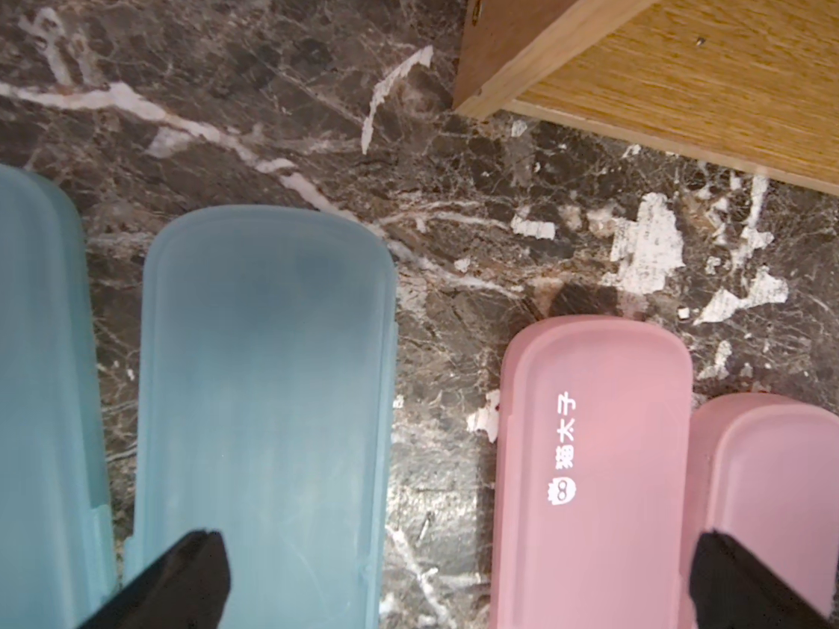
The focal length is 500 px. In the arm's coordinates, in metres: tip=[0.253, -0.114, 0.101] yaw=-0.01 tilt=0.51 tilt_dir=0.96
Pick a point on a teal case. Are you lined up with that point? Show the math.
Teal case: pixel (268, 385)
Where the gripper would land: (388, 421)
Offset right in the picture ~ -0.037 m
Offset up in the picture ~ 0.015 m
Picture right, in the arm's axes = (cos(yaw), sin(yaw)) = (cos(-0.01), sin(-0.01)) = (1.000, -0.010)
Picture up, in the arm's axes = (-sin(yaw), cos(yaw)) = (0.010, 1.000)
Move = offset right * picture right + offset up * picture up = -0.037 * (1.000, -0.010) + 0.015 * (0.010, 1.000) = (-0.037, 0.015) m
Goal = tip + move = (0.253, -0.114) + (-0.037, 0.015) = (0.216, -0.099) m
Distance to move = sqrt((-0.037)**2 + 0.015**2) = 0.040 m
Lined up (within 0.02 m)? 0.040 >= 0.02, so no
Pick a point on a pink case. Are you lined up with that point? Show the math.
Pink case: pixel (594, 488)
Where the gripper would land: (388, 421)
Offset right in the picture ~ 0.074 m
Offset up in the picture ~ -0.029 m
Picture right, in the arm's axes = (cos(yaw), sin(yaw)) = (cos(-0.01), sin(-0.01)) = (1.000, -0.010)
Picture up, in the arm's axes = (-sin(yaw), cos(yaw)) = (0.010, 1.000)
Move = offset right * picture right + offset up * picture up = 0.074 * (1.000, -0.010) + (-0.029) * (0.010, 1.000) = (0.074, -0.030) m
Goal = tip + move = (0.253, -0.114) + (0.074, -0.030) = (0.327, -0.144) m
Distance to move = sqrt(0.074**2 + (-0.030)**2) = 0.080 m
Lined up (within 0.02 m)? 0.080 >= 0.02, so no
